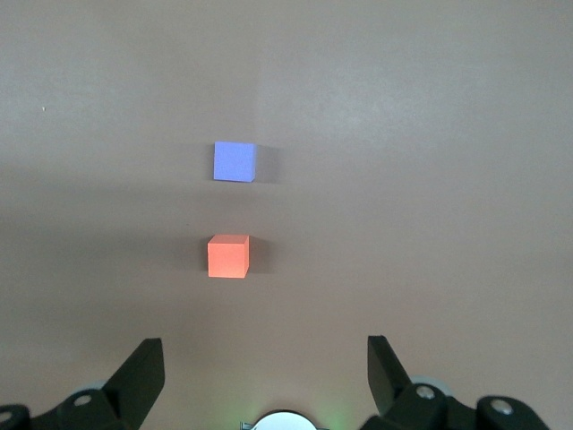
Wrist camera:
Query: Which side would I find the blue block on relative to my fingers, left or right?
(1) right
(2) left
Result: (2) left
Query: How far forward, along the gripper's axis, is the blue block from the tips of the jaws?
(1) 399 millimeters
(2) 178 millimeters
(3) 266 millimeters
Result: (1) 399 millimeters
